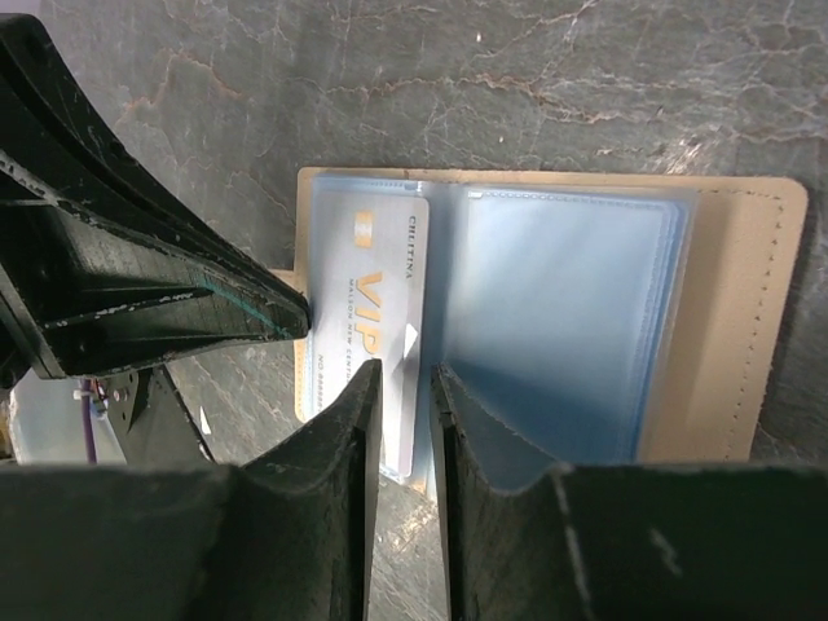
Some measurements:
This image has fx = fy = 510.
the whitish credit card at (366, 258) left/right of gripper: Left.
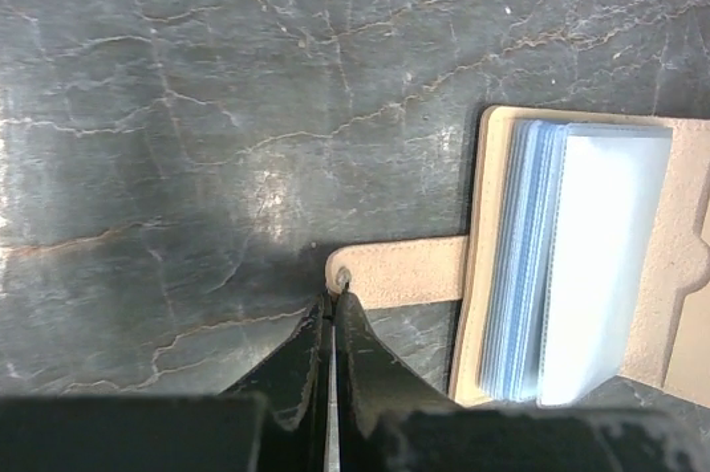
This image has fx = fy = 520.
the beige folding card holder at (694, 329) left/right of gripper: Right.
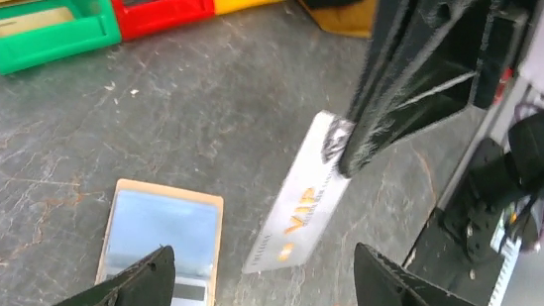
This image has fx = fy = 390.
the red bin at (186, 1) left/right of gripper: Left.
